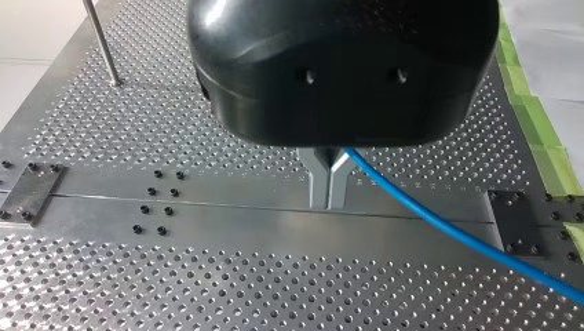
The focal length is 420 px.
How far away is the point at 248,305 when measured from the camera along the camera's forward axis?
0.463 m

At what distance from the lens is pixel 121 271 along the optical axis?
0.485 m

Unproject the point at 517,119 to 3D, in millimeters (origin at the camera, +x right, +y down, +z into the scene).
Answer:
(349, -94, 665)

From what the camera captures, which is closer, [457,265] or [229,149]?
[457,265]

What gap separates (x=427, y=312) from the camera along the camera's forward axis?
17.99 inches

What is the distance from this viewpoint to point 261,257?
0.497m

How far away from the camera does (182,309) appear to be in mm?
459

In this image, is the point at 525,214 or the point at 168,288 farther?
the point at 525,214

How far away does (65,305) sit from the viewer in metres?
0.453

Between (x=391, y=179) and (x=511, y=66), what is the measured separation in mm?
372

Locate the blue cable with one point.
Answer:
[442, 222]

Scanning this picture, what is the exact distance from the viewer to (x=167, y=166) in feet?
1.925

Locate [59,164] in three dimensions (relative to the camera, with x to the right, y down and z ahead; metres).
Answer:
(-0.328, -0.019, 0.581)

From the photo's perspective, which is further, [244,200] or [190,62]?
[190,62]

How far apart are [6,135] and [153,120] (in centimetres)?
21.2

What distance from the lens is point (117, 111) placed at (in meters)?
0.659

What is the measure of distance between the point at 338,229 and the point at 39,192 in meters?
0.391

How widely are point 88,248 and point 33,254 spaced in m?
0.062
